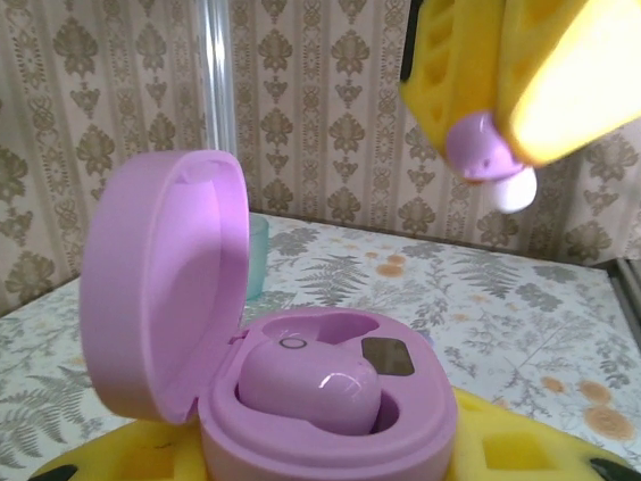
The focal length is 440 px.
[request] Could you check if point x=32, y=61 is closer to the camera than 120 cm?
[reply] yes
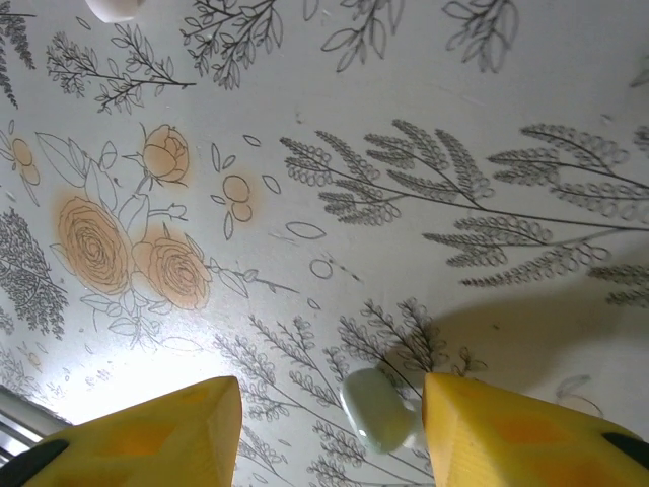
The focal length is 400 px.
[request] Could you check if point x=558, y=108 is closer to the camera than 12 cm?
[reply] yes
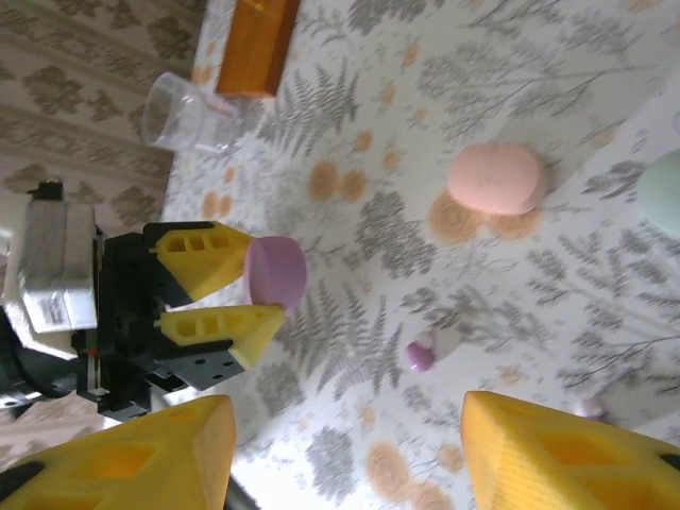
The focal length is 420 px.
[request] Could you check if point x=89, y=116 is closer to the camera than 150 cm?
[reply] yes
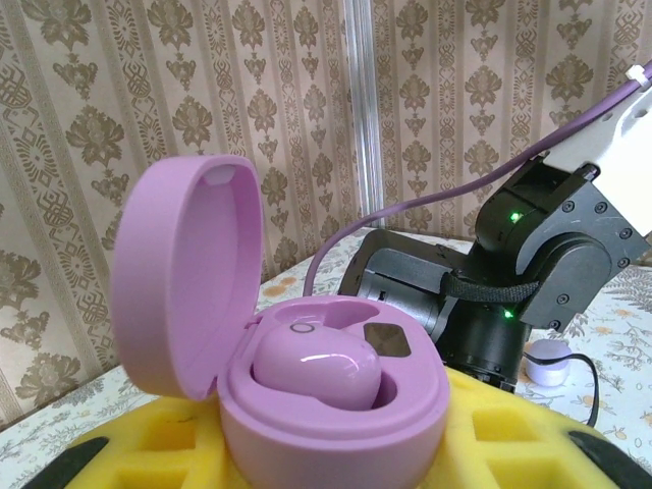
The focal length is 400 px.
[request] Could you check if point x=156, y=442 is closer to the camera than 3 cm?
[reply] no
